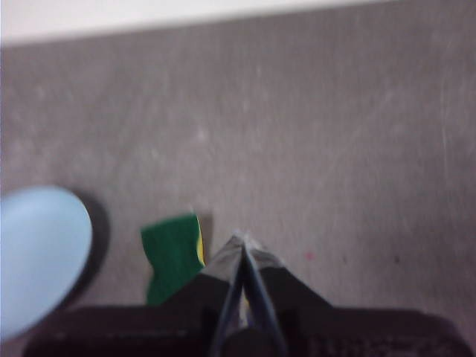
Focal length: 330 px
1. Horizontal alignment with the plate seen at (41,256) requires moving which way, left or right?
Left
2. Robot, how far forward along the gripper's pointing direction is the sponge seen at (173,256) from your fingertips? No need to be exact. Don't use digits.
Nineteen centimetres
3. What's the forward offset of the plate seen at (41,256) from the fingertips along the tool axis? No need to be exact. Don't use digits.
Twenty-five centimetres
